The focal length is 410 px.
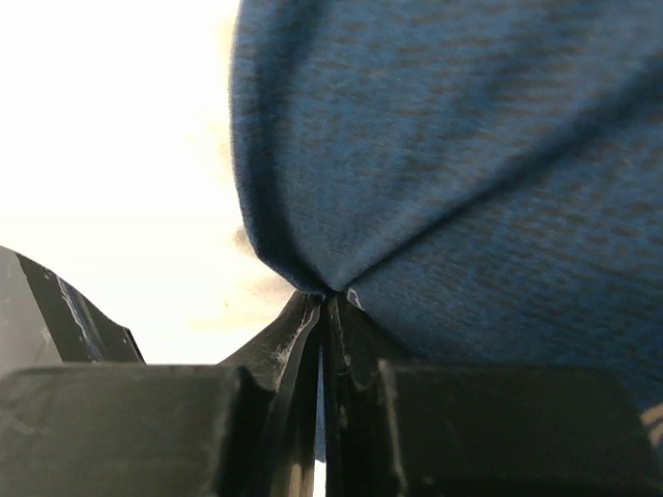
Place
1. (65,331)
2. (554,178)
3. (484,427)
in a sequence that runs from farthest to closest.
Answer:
(65,331)
(554,178)
(484,427)

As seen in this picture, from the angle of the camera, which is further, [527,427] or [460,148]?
[460,148]

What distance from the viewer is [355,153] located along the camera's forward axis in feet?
0.331

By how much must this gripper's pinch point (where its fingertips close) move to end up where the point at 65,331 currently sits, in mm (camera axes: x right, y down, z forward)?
(-296, 80, 308)

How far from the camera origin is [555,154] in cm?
7.4

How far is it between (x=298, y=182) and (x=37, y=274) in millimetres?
493

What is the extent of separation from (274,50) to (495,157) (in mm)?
56

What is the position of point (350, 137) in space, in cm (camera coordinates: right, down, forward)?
(0.5, -2.6, 9.9)

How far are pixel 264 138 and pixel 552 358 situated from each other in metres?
0.090

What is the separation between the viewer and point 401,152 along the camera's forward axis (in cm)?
9.3

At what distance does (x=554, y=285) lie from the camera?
83mm

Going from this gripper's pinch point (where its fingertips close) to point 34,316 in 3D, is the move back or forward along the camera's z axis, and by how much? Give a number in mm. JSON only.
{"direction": "forward", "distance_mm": 342}

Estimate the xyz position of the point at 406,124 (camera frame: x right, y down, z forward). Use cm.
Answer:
(1.7, -2.6, 8.9)

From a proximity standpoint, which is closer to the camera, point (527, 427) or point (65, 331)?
point (527, 427)

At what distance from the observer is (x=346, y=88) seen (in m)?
0.093

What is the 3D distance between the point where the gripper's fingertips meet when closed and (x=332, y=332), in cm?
4.5

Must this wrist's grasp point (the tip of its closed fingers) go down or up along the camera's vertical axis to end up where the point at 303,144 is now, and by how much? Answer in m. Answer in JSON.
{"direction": "up", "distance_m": 0.046}

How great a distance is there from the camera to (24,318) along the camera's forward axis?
50.6cm

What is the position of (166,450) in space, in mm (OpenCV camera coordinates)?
(-12, 15, 30)

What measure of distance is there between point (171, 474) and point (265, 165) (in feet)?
0.322

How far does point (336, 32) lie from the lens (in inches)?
3.44

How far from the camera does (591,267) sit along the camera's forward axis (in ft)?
0.254

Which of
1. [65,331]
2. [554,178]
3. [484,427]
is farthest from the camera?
[65,331]

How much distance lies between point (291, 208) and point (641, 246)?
8.7 cm

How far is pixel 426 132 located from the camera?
8.7 centimetres
